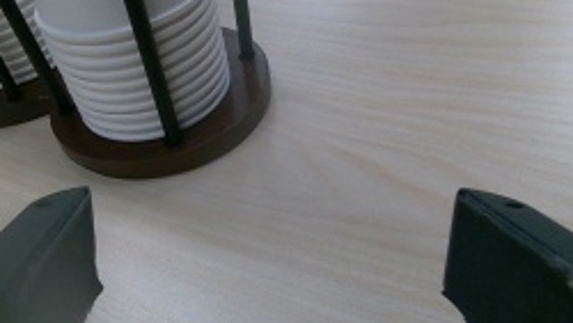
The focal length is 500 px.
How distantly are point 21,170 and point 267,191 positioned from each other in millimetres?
117

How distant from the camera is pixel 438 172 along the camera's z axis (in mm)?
198

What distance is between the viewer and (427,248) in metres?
0.175

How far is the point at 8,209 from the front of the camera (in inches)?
7.96

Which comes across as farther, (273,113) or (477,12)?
(477,12)

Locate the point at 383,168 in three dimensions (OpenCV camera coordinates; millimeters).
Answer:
(38, 3, 202)

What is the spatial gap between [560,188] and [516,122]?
3.6cm

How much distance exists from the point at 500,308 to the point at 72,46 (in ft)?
0.531

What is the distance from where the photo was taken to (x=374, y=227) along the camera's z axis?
182 mm

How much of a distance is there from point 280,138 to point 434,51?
0.300ft

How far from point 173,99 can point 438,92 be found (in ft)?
0.384

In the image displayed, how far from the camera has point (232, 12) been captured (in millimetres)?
302

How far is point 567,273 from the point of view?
0.072m

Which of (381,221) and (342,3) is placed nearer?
(381,221)

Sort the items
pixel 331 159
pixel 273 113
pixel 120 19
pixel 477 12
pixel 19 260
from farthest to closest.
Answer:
pixel 477 12, pixel 273 113, pixel 331 159, pixel 120 19, pixel 19 260

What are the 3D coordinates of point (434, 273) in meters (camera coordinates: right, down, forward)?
(0.048, 0.037, 0.167)

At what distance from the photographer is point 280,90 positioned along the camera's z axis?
0.797ft

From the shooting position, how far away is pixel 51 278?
0.071 meters

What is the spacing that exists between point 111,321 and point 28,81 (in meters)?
0.151

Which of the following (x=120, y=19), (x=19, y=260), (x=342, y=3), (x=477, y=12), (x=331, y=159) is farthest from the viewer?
(x=342, y=3)

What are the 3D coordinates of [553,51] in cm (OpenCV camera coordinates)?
(12.0, -5.0, 24.5)

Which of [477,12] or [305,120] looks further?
[477,12]

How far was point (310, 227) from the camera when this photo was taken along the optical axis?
184 mm
